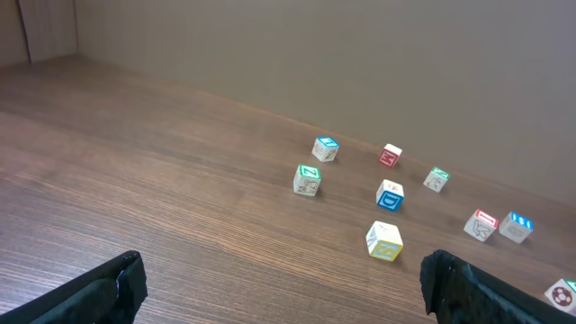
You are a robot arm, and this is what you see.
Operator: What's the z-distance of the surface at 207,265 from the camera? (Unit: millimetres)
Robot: 273 millimetres
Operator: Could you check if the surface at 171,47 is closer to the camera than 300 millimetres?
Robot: No
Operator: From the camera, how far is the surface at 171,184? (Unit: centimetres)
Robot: 35.2 centimetres
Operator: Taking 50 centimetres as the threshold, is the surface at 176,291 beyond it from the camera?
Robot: No
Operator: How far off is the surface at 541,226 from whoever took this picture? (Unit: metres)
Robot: 0.510 metres
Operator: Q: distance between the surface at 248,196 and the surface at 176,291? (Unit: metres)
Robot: 0.149 metres
